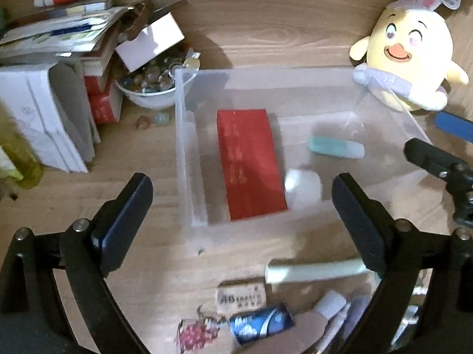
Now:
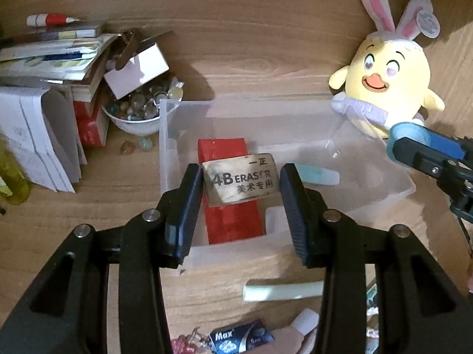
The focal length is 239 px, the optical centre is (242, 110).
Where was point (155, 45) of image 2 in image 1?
[169, 14]
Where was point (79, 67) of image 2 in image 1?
[88, 38]
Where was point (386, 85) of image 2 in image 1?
[409, 55]
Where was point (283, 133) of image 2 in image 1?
[305, 103]
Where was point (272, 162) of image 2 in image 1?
moved
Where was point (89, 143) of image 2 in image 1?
[102, 119]
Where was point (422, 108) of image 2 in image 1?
[445, 81]
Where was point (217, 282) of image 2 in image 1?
[237, 263]
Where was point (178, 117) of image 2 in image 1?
[195, 89]
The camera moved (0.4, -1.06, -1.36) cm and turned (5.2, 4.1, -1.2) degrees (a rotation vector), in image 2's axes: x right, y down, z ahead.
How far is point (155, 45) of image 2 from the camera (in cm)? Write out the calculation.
Same point in image 1: (169, 14)
Lens distortion: too large to triangulate
Depth by eye ≈ 24.5 cm
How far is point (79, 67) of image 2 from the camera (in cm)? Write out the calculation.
Same point in image 1: (88, 38)
Lens distortion: too large to triangulate
Depth by eye ≈ 17.1 cm
